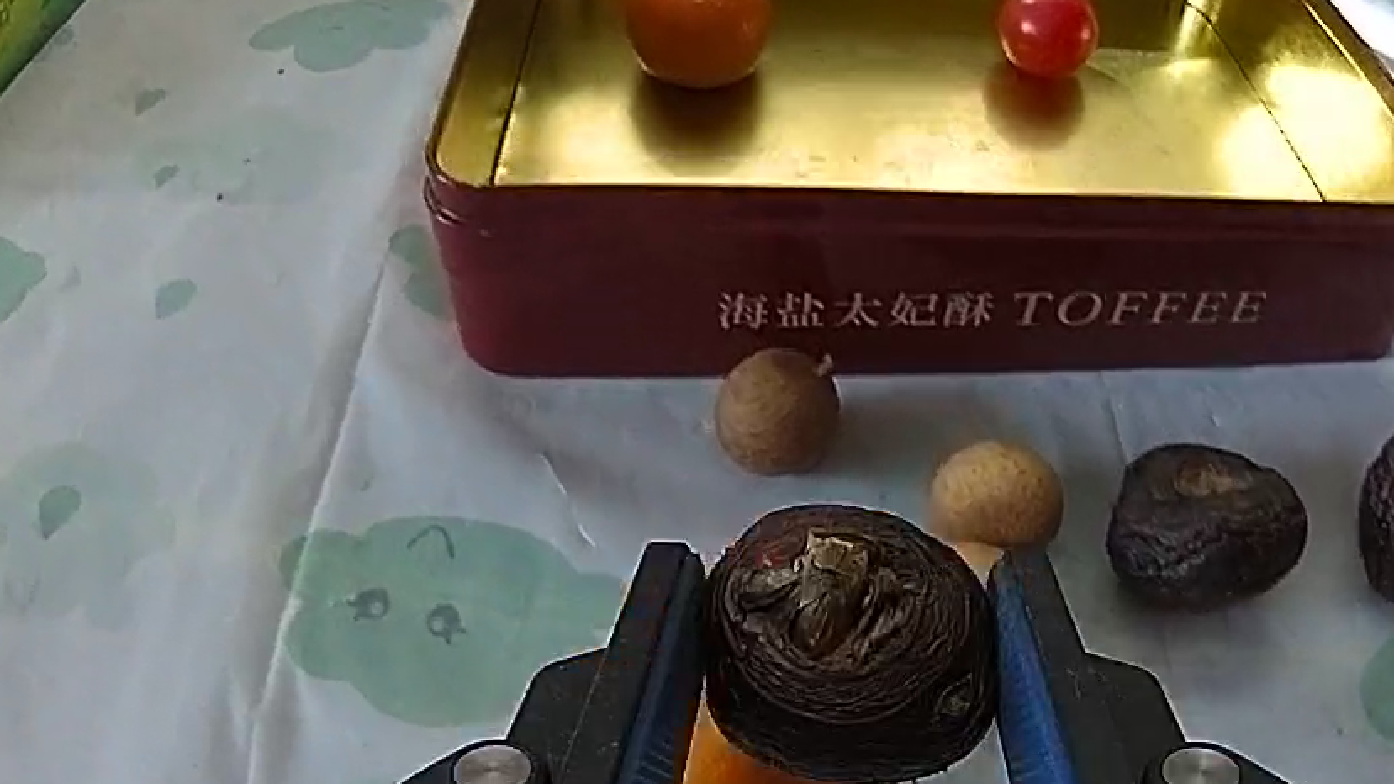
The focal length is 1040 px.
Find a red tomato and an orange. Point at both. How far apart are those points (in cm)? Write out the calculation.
Red tomato: pixel (1046, 27), depth ≈ 29.8 cm
Orange: pixel (700, 12), depth ≈ 27.5 cm
Difference across the image ≈ 10.0 cm
Depth difference = 29.8 − 27.5 = 2.3 cm
Straight-line distance = √(difference across the image² + depth difference²) = √(10.0² + 2.3²) = 10.3 cm
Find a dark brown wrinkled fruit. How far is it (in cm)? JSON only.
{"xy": [850, 635], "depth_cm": 10.7}
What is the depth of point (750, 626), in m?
0.110
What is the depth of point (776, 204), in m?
0.189
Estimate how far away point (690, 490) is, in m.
0.201
